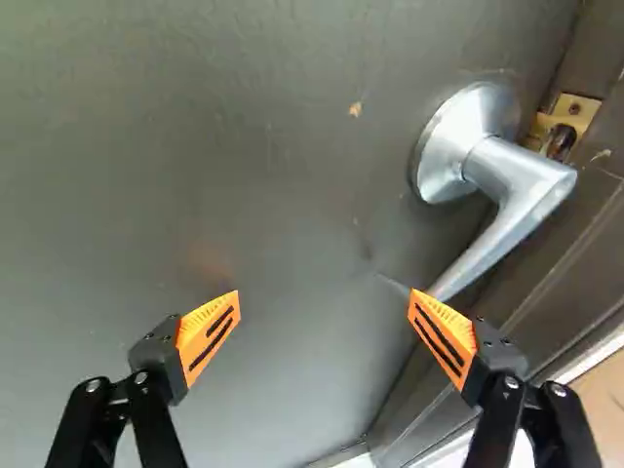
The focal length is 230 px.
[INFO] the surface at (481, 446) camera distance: 7.8 centimeters
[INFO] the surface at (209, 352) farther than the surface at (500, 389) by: 5.1 centimeters
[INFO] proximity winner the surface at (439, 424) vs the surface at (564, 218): the surface at (564, 218)
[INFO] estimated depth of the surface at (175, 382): 11.4 centimeters
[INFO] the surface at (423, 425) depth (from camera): 44.0 centimeters
